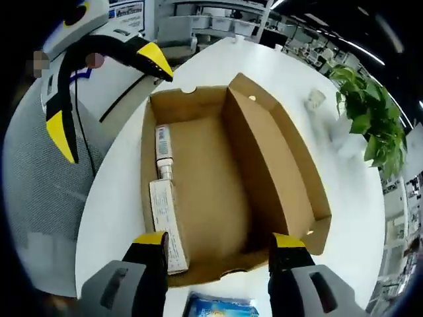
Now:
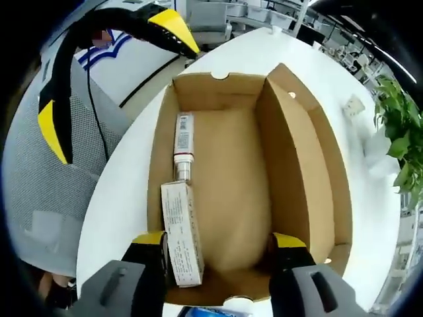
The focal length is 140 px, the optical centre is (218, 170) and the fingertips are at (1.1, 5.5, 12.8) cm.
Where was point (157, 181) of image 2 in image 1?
[145, 183]
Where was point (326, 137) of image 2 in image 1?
[287, 130]
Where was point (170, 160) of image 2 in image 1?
[154, 165]
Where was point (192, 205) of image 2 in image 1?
[176, 200]
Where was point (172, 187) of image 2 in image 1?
[158, 183]
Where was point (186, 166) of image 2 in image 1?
[168, 168]
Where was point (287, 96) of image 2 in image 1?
[247, 100]
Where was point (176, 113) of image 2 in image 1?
[155, 126]
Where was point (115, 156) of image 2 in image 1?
[102, 170]
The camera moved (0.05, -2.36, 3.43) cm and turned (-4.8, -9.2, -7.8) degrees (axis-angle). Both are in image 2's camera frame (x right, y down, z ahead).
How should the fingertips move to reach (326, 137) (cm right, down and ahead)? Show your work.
Same point in image 1: (287, 130)
Lens distortion: too large to triangulate
Estimated depth ≈ 21.9 cm
Right of the camera ≈ 22.1 cm
Down from the camera ≈ -6.8 cm
From the fingertips = (right, down, depth) − fingertips = (22.1, -6.8, 21.9) − (1.1, 5.5, 12.8) = (21.0, -12.3, 9.1) cm
Between the fingers? no
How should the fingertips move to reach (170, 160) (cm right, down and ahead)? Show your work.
Same point in image 1: (154, 165)
Lens distortion: small
Without the rotation = (154, 165) rotated by (4.8, 9.2, 7.8) degrees = (181, 147)
Disparity in y = 147 − 160 = -13 px
Pixels from centre = 147 − 170 = -23 px
Depth = (focal length × move down − pixels from centre × move ahead) ÷ disparity = (140 × (-2.36) − (-23) × 3.43) ÷ (-13) = (-330.4 − (-78.89)) ÷ (-13) = -251.51 ÷ (-13) = 19.3 cm
Right of the camera ≈ -6.9 cm
Down from the camera ≈ -1.3 cm
From the fingertips = (right, down, depth) − fingertips = (-6.9, -1.3, 19.3) − (1.1, 5.5, 12.8) = (-8.0, -6.8, 6.5) cm
Between the fingers? no
